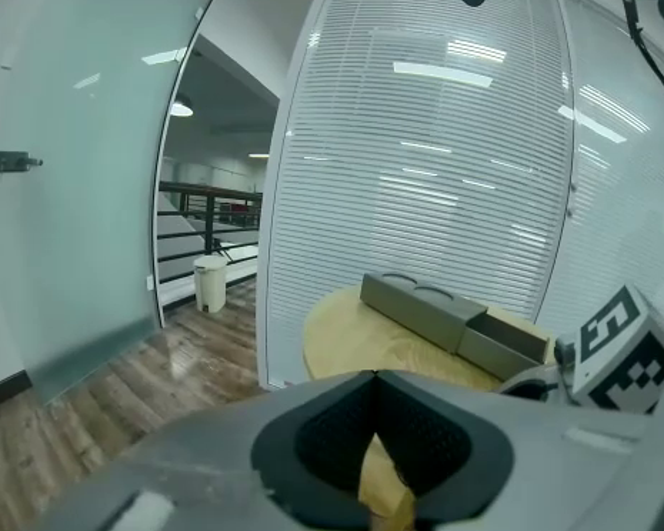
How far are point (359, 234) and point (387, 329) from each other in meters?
0.433

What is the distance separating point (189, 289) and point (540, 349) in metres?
2.194

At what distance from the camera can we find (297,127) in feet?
2.408

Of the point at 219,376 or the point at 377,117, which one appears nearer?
the point at 377,117

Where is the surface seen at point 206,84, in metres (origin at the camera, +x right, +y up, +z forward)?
(-1.738, 2.315, 2.179)

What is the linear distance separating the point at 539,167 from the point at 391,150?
544 millimetres

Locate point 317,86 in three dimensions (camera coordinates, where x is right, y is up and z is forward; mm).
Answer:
(-76, 679, 683)

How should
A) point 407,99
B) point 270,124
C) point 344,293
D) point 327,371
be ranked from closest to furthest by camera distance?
1. point 327,371
2. point 344,293
3. point 407,99
4. point 270,124

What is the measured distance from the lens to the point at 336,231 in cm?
77.1

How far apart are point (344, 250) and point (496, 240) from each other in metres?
0.544

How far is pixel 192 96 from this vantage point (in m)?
2.407

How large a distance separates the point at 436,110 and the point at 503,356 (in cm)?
76.4

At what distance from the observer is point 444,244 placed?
0.670 meters

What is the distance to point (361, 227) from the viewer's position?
74.2 centimetres

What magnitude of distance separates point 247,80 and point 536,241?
2650mm

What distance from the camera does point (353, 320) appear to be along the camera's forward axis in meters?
0.401

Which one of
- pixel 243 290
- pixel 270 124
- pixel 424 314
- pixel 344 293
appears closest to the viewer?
pixel 424 314

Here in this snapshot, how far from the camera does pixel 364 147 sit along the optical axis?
2.247 ft

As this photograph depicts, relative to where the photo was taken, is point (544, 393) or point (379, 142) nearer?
point (544, 393)

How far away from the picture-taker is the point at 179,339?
1.277m

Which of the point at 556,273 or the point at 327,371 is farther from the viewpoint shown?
the point at 556,273

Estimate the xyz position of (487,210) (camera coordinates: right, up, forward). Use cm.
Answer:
(52.3, 18.8, 60.3)

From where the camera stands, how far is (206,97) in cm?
249.6
